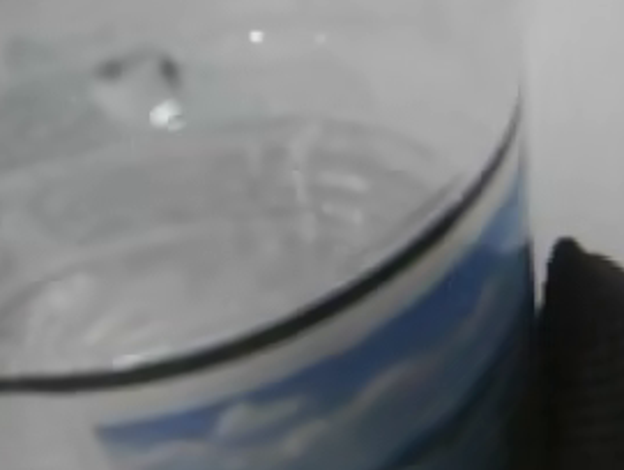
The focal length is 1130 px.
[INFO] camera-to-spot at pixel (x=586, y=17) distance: 31.1 centimeters
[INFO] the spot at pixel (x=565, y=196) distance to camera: 26.2 centimeters
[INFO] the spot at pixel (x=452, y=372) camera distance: 9.6 centimeters
